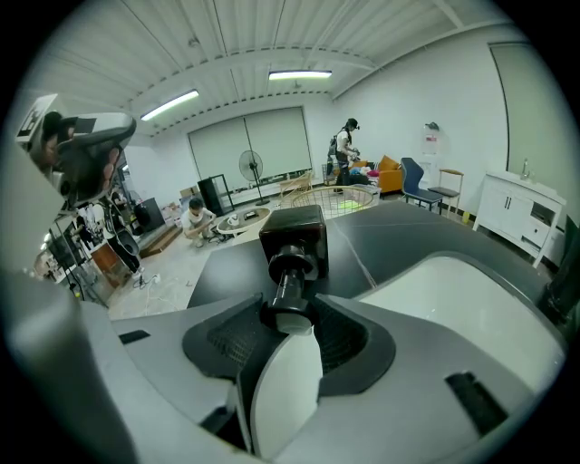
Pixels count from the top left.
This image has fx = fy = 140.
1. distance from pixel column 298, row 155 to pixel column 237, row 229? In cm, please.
approx. 366 centimetres
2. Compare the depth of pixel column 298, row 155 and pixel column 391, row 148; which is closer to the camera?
pixel column 391, row 148
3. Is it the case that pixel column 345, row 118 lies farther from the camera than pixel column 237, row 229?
yep
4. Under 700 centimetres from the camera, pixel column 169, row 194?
yep
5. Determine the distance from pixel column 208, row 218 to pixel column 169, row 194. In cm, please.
approx. 287 centimetres
